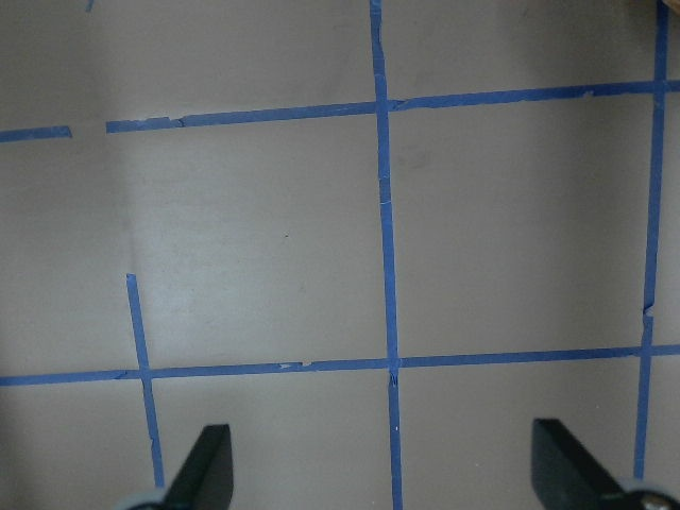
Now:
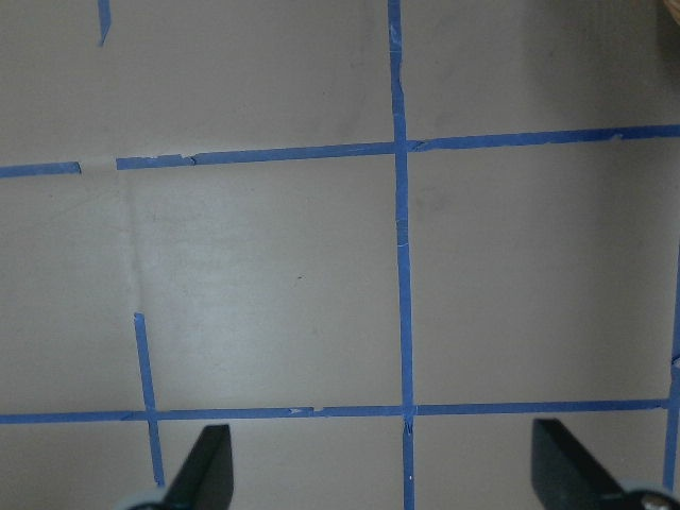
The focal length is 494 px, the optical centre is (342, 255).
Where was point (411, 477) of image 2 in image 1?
[397, 428]
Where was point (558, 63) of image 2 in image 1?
[531, 22]
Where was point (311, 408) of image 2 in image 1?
[300, 363]
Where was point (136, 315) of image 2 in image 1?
[128, 275]
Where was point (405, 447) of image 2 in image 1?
[391, 399]
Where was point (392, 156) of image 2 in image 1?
[374, 116]
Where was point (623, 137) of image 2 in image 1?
[594, 94]
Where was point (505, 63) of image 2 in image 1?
[481, 23]
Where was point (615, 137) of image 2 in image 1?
[587, 94]
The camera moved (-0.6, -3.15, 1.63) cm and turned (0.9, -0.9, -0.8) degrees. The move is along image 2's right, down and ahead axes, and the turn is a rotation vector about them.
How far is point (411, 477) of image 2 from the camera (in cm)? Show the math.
Match in image 1: (397, 428)
Lens distortion: small
Corrected for the turn = (397, 428) rotated by (-0.9, 0.9, 0.8) degrees = (403, 438)
Parallax in y = 438 - 477 = -39 px
Pixels from centre = 438 - 255 = 183 px
Depth = (focal length * move down - pixels from centre * move ahead) / parallax = (494 * (-3.15) - 183 * 1.63) / (-39) = (-1556.1 - 298.29) / (-39) = -1854.39 / (-39) = 47.5 cm
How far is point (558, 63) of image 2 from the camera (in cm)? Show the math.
Match in image 1: (531, 22)
Lens distortion: small
Corrected for the turn = (531, 22) rotated by (-0.9, 0.9, 0.8) degrees = (542, 33)
Parallax in y = 33 - 63 = -30 px
Pixels from centre = 33 - 255 = -222 px
Depth = (focal length * move down - pixels from centre * move ahead) / parallax = (494 * (-3.15) - (-222) * 1.63) / (-30) = (-1556.1 - (-361.86)) / (-30) = -1194.24 / (-30) = 39.8 cm
